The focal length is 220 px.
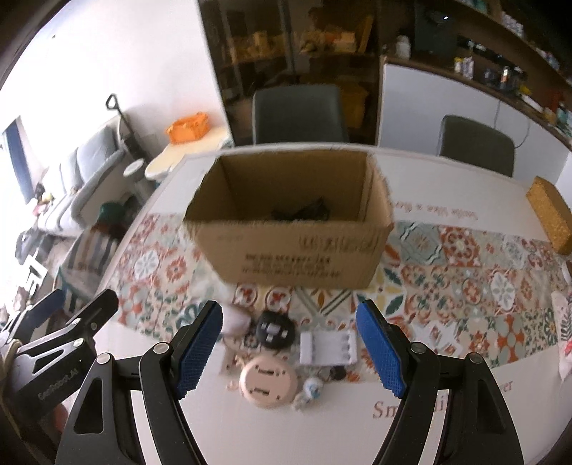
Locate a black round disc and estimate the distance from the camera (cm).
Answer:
(275, 329), 27.3 cm

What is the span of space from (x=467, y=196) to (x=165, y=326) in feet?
2.362

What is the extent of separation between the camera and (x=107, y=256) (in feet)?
1.541

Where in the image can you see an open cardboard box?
(290, 221)

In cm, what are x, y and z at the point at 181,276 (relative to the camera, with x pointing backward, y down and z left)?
(-37.1, 5.6, 20.0)

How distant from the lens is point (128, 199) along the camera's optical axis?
1682 millimetres

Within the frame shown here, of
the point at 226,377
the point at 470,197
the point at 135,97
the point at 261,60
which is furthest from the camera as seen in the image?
the point at 135,97

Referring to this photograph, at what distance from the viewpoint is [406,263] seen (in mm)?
334

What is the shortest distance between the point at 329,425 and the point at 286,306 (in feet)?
0.611

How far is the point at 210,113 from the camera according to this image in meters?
1.356

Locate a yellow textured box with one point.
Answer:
(551, 218)

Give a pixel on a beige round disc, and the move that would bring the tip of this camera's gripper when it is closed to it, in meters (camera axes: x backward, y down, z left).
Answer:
(268, 381), offset (-0.097, 0.124, 0.026)

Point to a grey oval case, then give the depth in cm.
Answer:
[236,320], 28.6 cm

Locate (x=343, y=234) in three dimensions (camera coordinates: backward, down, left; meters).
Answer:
(-0.210, -0.012, -0.053)

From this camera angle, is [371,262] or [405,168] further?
[405,168]

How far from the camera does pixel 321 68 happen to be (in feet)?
2.751

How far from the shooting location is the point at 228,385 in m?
0.252

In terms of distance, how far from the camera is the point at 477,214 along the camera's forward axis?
377 millimetres

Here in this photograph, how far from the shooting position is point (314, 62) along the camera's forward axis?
2.670ft

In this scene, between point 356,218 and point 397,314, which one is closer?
point 397,314

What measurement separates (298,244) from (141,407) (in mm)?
365

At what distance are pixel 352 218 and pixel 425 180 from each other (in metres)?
0.266
